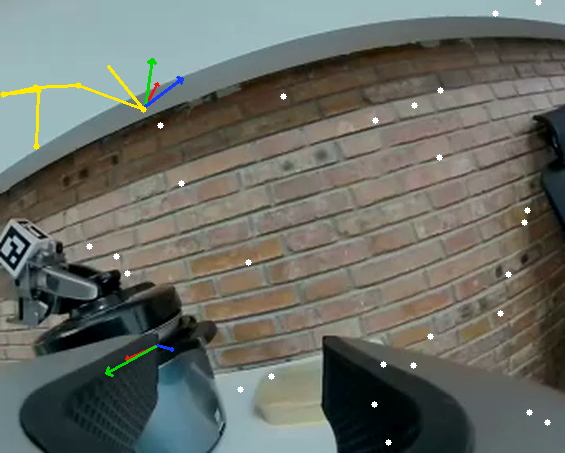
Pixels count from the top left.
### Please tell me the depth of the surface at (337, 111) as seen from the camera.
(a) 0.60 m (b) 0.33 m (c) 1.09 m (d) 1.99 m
(a)

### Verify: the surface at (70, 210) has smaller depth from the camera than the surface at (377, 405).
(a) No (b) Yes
(a)

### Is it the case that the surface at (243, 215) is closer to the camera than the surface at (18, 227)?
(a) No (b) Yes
(a)

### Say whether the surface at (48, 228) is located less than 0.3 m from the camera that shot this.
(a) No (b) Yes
(a)

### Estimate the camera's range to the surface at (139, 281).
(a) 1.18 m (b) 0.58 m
(b)

